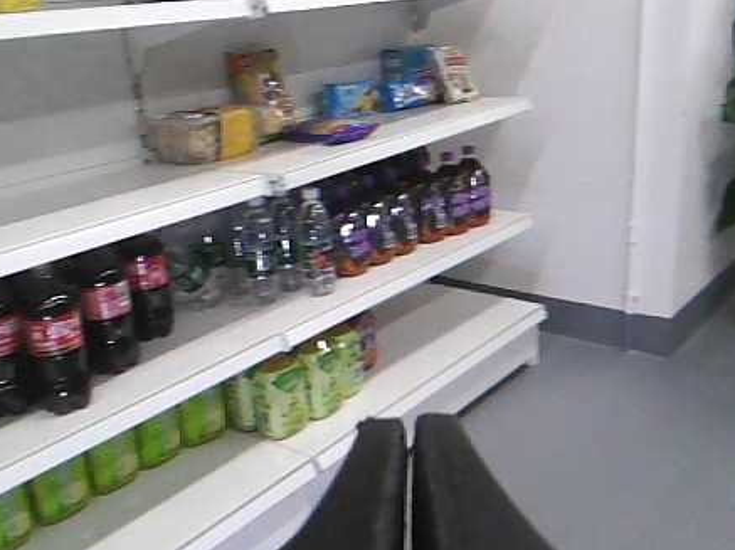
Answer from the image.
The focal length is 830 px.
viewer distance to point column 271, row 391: 1.62 meters
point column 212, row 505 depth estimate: 1.50 meters
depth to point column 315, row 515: 0.09 meters
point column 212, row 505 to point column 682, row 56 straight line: 1.43 meters
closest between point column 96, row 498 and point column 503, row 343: point column 96, row 498
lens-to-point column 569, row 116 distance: 2.15 meters
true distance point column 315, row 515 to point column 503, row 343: 2.00 meters
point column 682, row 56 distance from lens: 1.92 meters
